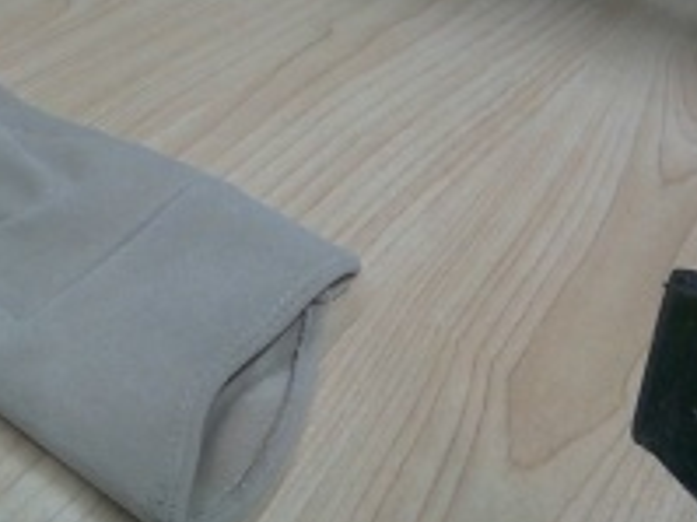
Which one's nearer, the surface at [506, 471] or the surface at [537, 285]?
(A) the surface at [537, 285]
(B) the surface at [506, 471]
(B)
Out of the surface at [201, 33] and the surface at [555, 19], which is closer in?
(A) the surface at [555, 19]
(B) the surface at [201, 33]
(B)
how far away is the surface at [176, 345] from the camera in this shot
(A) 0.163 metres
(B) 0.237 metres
(A)
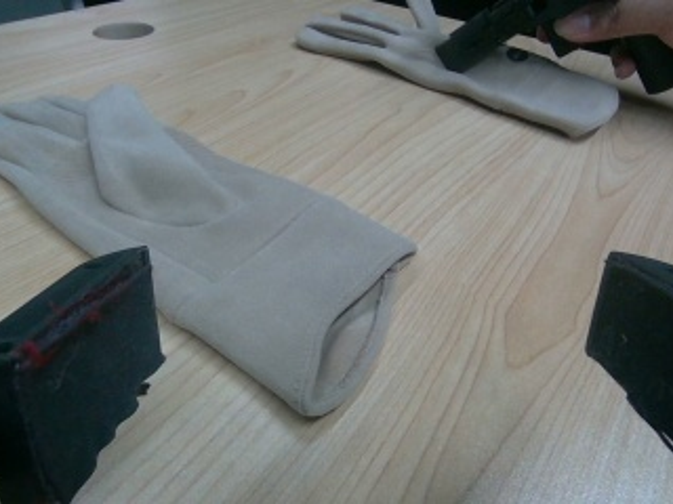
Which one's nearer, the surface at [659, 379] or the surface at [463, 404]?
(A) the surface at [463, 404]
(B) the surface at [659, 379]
(B)
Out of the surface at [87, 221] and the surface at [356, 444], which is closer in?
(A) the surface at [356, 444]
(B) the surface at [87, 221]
(A)
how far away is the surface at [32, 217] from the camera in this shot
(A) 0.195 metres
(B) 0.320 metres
(A)
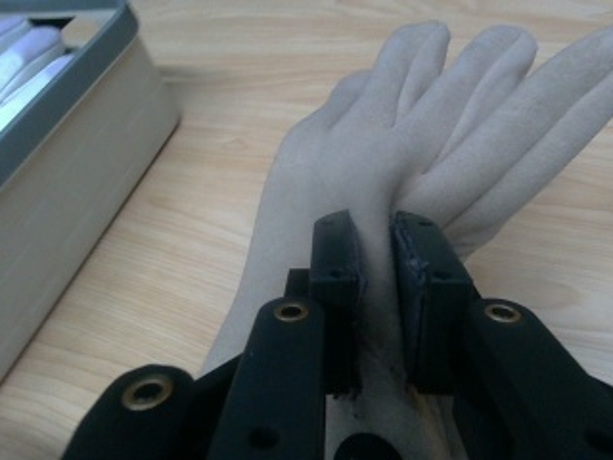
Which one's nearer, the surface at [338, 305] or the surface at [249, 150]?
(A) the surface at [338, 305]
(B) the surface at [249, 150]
(A)
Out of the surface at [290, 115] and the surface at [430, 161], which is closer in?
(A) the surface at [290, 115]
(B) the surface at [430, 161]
(B)
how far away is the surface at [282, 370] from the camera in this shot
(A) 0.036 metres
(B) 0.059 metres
(B)
